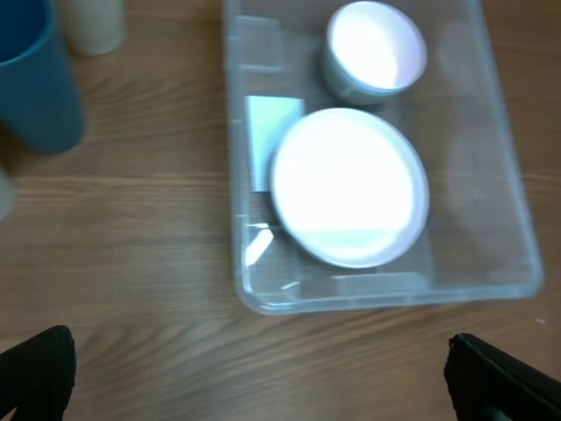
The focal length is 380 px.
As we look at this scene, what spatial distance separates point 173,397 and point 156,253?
143 mm

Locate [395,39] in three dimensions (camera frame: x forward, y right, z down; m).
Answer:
(0.465, 0.139, -0.208)

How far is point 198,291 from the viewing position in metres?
0.395

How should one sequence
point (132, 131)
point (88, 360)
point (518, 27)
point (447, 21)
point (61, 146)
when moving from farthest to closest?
point (518, 27) → point (447, 21) → point (132, 131) → point (61, 146) → point (88, 360)

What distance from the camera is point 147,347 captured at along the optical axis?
36.8 cm

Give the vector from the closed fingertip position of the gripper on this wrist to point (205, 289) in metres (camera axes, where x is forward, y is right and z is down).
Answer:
(0.302, -0.074, 0.049)

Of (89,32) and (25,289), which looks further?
(89,32)

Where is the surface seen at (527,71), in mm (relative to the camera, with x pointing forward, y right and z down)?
(611, 388, -218)

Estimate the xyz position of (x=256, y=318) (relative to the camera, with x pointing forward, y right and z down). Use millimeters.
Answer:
(403, -26, 115)

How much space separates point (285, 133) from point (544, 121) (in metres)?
0.416

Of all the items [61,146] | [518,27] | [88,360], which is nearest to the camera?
[88,360]

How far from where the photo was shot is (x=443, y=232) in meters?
0.460

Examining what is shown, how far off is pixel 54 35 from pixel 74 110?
0.324ft

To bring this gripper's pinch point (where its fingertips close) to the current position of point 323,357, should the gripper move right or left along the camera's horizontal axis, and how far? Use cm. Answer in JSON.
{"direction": "right", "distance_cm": 5.1}

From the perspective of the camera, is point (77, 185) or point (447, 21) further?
point (447, 21)

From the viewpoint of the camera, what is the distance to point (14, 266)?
0.355 meters

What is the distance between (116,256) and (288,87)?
290 mm

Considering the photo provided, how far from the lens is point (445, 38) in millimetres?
456

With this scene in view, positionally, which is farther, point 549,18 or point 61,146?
point 549,18

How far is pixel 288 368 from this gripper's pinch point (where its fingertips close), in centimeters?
33.1

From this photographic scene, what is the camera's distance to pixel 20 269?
1.167ft

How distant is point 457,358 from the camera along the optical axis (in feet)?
0.305

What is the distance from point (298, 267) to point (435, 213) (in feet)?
0.610

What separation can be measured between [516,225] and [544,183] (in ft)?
0.827

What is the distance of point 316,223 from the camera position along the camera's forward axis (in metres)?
0.430

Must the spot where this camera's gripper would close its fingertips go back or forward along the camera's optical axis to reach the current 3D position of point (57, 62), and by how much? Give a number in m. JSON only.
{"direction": "forward", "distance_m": 0.188}

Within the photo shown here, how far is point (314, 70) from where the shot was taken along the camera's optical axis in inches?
19.76
